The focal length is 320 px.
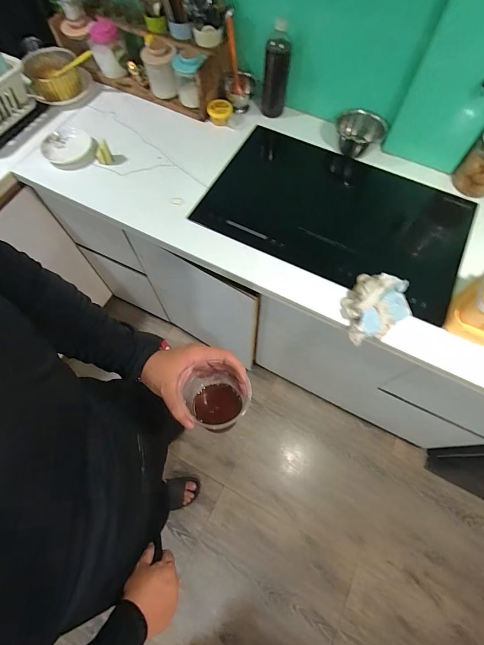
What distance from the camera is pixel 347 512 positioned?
1395mm

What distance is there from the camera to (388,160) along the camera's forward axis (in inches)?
39.93

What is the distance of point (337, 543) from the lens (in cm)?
134.4

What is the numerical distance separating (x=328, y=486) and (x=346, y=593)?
1.282 feet

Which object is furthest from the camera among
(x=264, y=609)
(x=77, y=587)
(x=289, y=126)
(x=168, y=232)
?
(x=264, y=609)

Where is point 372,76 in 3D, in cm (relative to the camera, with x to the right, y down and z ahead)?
(42.5, -79.8, 102.8)

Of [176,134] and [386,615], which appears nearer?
[176,134]

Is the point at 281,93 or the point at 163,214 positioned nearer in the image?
the point at 163,214

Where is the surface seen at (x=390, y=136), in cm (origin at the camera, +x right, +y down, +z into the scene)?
(47.0, -58.9, 100.2)

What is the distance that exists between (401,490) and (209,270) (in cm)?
135.6

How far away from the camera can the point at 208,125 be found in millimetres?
1110

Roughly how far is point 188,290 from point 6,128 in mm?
795

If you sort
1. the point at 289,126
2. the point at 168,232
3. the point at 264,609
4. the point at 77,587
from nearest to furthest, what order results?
the point at 77,587, the point at 168,232, the point at 289,126, the point at 264,609

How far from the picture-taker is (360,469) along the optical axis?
1.464 m

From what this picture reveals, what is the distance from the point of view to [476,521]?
1.401m

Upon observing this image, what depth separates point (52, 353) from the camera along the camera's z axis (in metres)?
0.407

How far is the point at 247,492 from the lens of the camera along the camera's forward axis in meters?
1.439

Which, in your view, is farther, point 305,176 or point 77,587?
point 305,176

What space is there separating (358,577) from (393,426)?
2.105ft

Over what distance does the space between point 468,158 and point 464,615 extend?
1.706 m

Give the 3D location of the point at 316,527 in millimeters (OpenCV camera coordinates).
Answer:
(325, 893, 1376)

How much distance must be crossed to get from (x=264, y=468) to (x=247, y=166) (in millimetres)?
1281

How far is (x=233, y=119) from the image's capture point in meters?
1.086
